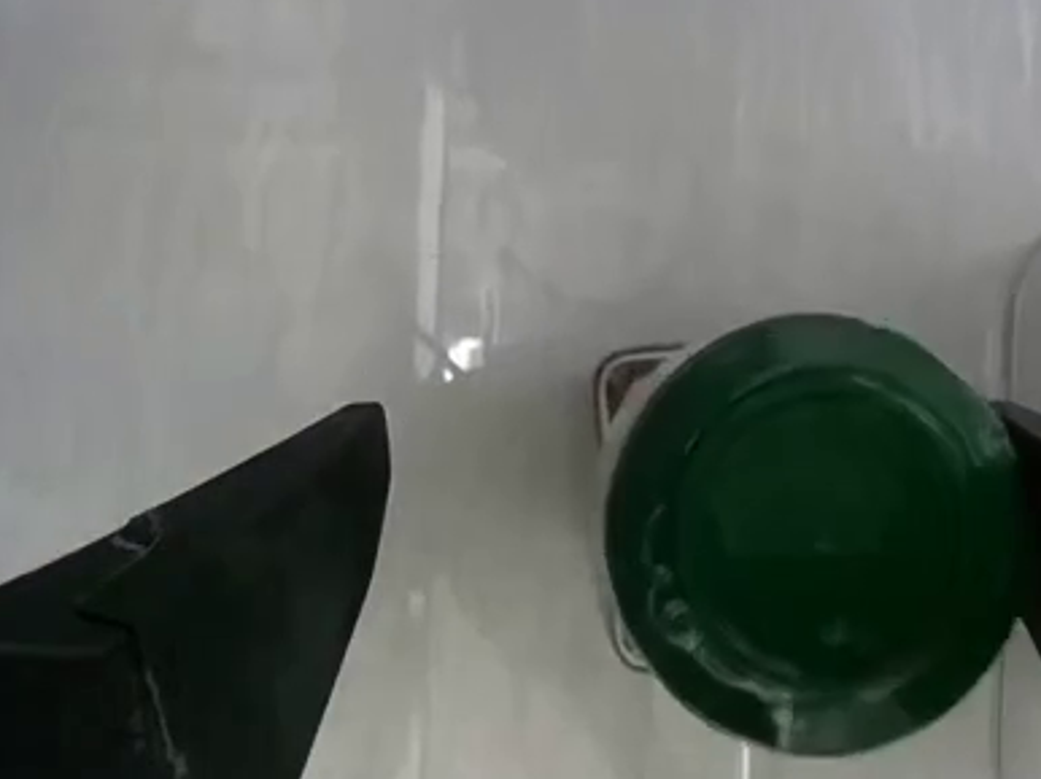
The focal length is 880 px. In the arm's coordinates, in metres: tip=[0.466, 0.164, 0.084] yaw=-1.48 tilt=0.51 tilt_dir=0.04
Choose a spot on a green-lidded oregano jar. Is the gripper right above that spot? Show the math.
Green-lidded oregano jar: pixel (815, 526)
Going straight down, the gripper lands at: (699, 452)
Gap right in the picture ≈ 0.007 m
Gap up in the picture ≈ -0.007 m
Picture right, in the arm's axes = (cos(yaw), sin(yaw)) = (cos(-1.48), sin(-1.48)) = (0.091, -0.996)
Picture up, in the arm's axes = (-sin(yaw), cos(yaw)) = (0.996, 0.091)
Move = gap right * picture right + gap up * picture up = 0.007 * (0.091, -0.996) + (-0.007) * (0.996, 0.091) = (-0.006, -0.008) m
Goal = tip + move = (0.466, 0.164) + (-0.006, -0.008) = (0.460, 0.156) m
Distance to move = sqrt((-0.006)^2 + (-0.008)^2) = 0.010 m
Lined up (within 0.02 m)? 0.010 < 0.02, so yes
